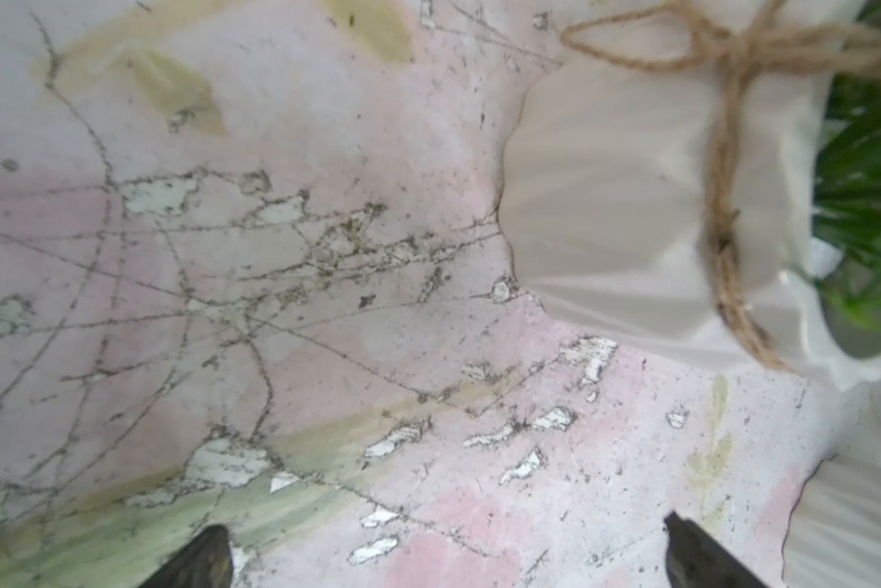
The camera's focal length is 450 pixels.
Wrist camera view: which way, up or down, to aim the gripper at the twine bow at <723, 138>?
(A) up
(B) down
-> (A)
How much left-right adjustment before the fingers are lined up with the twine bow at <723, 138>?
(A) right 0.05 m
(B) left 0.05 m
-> (A)
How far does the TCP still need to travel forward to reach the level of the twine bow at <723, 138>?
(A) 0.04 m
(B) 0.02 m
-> (B)
